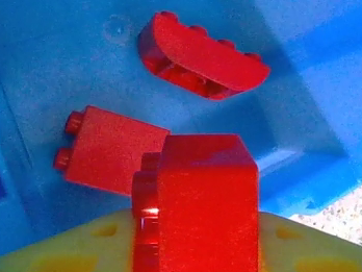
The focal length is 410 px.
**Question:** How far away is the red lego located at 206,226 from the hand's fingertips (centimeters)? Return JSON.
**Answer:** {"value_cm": 1.7}

